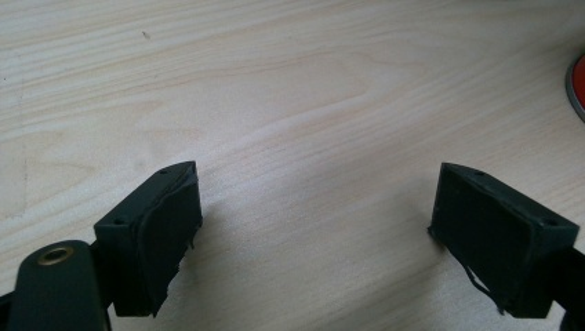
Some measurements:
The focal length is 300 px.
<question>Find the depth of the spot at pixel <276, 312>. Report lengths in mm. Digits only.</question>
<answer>93</answer>
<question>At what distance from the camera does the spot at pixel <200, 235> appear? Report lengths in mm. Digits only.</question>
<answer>105</answer>
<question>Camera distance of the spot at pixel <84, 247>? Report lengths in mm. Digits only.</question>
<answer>61</answer>
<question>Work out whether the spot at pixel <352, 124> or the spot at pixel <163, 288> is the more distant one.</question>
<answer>spot at pixel <352, 124></answer>
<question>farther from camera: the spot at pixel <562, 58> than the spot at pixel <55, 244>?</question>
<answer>Yes.</answer>
